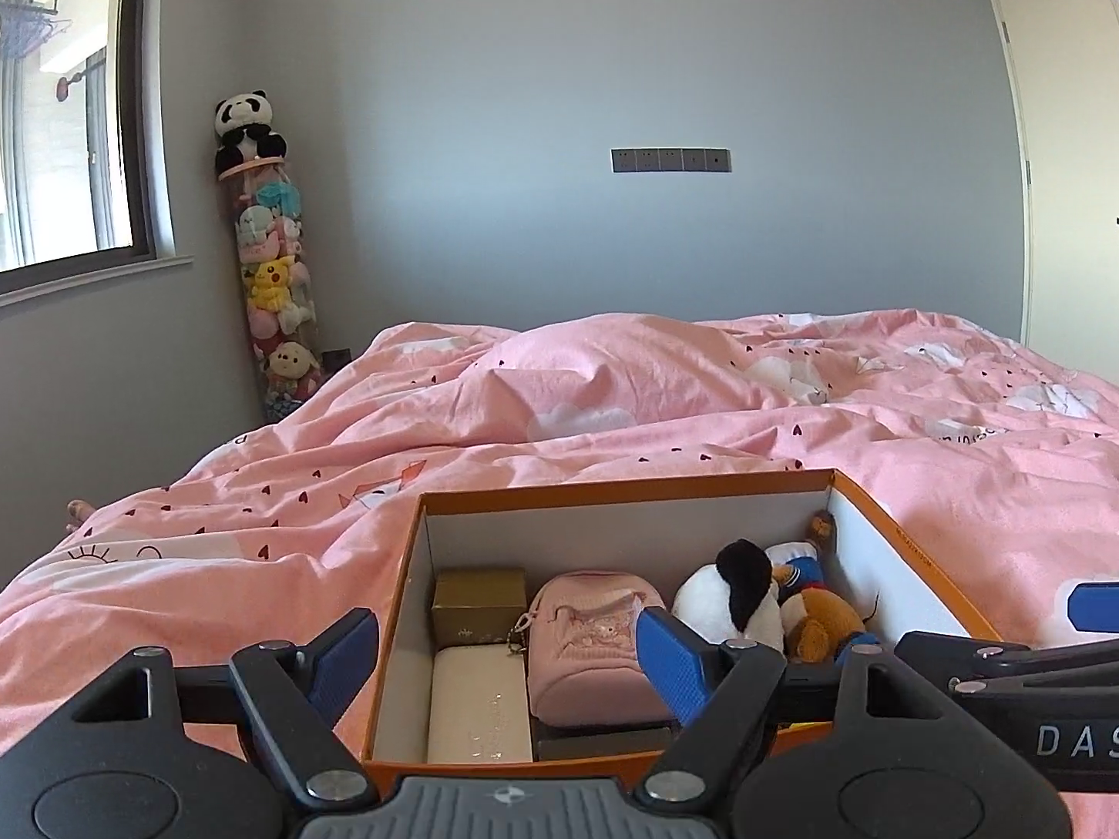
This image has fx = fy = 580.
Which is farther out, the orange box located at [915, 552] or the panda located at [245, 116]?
The panda

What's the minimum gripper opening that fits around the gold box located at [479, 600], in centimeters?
5.9 centimeters

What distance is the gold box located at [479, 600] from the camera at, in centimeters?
34.9 centimeters

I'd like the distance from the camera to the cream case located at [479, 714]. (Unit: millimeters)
302 millimeters

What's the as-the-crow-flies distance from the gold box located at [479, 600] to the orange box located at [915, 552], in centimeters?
26.6 centimeters

